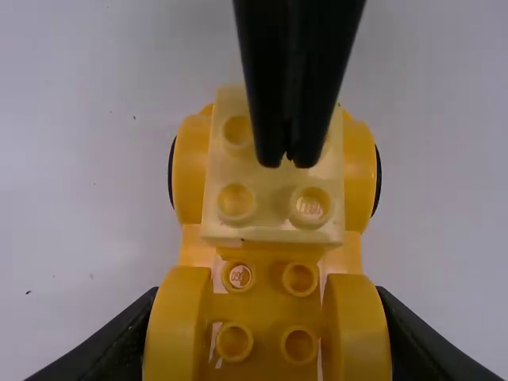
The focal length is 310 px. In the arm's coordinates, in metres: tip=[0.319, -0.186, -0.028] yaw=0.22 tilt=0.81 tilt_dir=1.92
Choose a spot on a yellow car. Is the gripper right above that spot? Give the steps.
Yellow car: at (266, 310)
Where the gripper would land: (266, 305)
Gap right in the image ≈ 0.003 m
Gap up in the image ≈ -0.001 m
Image right, in the arm's axes = (cos(yaw), sin(yaw)) = (cos(0.22), sin(0.22)) = (0.976, 0.218)
Image up, in the arm's axes = (-sin(yaw), cos(yaw)) = (-0.218, 0.976)
Move = gap right × image right + gap up × image up = 0.003 × (0.976, 0.218) + (-0.001) × (-0.218, 0.976) = (0.003, 0.000) m
New position = tip + move = (0.319, -0.186) + (0.003, 0.000) = (0.322, -0.186) m
Length of the move = √(0.003² + 0.000²) = 0.003 m
Lined up (within 0.02 m)? 0.003 < 0.02, so yes
